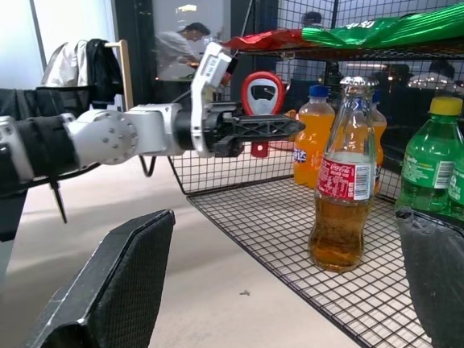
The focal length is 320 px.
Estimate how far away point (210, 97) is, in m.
0.349
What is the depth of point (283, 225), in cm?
38.7
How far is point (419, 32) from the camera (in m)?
0.213
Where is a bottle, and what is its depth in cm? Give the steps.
Pixel: (344, 192)
Endpoints: (329, 270), (366, 79)
Span in pixels = √((366 - 329)² + (270 - 79)²) = 195 px
True span ≈ 17.5 cm
Depth = focal length · true span / span in pixels = 320 · 17.5 / 195 = 28.7 cm
